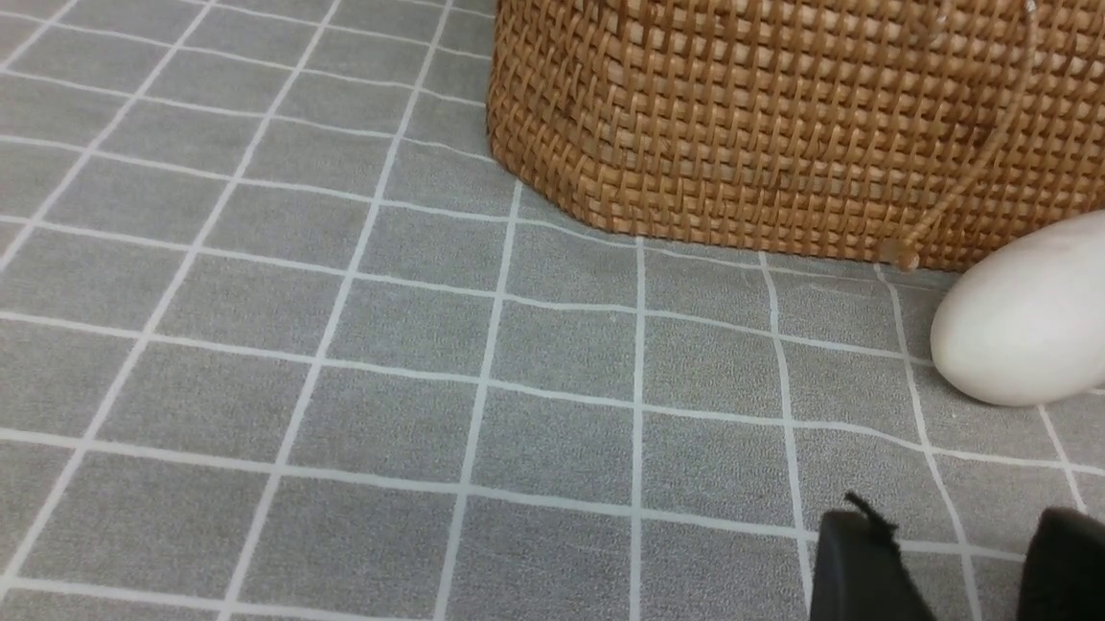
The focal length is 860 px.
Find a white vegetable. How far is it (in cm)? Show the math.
Position in the image: (1067, 309)
Edges: (1036, 232), (1101, 382)
Size in the image = sqrt((1101 - 1036)**2 + (382 - 232)**2) = 163 px
True size ~ 5.5 cm
Depth = focal length * true size / size in the image = 860 * 5.5 / 163 = 29.0 cm
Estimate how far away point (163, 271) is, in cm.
26.9
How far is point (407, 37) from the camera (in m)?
0.394
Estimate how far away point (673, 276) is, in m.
0.317
